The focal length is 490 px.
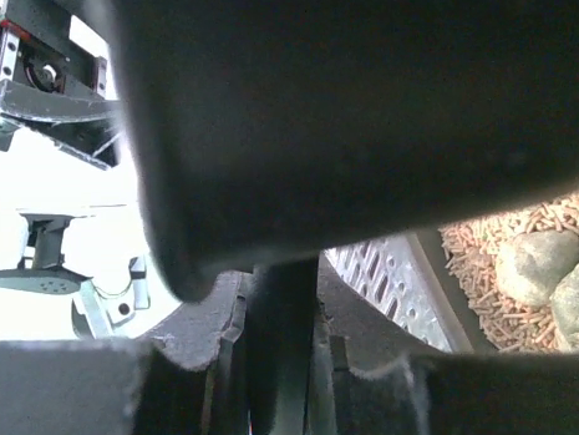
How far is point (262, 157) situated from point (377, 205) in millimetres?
14

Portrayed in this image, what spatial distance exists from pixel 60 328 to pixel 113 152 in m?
0.622

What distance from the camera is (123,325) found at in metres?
0.985

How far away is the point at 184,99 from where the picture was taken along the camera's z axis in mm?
47

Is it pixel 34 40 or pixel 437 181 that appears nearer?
pixel 437 181

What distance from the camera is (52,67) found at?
1.158 ft

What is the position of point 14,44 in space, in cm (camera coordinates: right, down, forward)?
(-18.6, -11.7, 31.8)

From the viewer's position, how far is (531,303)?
0.511 feet

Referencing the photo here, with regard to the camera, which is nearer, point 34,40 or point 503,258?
point 503,258

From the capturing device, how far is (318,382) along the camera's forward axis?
90 mm

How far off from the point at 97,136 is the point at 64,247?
31.2cm

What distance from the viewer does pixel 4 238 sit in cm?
55.6

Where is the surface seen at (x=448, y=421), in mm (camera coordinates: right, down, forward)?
(14, 18, 43)

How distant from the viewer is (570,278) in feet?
0.462

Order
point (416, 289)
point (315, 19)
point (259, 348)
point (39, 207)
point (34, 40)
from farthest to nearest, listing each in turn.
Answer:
point (39, 207) > point (34, 40) > point (416, 289) > point (259, 348) > point (315, 19)

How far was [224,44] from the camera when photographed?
0.148 ft

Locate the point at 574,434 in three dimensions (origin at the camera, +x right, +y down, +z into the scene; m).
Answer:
(0.018, 0.014, 0.031)

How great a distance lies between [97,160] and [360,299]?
296mm

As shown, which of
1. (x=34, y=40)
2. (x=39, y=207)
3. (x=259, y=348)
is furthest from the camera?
(x=39, y=207)

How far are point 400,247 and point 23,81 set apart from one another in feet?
0.974

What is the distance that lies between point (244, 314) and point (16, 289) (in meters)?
0.614

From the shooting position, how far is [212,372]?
7.5 centimetres

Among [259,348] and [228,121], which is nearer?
[228,121]
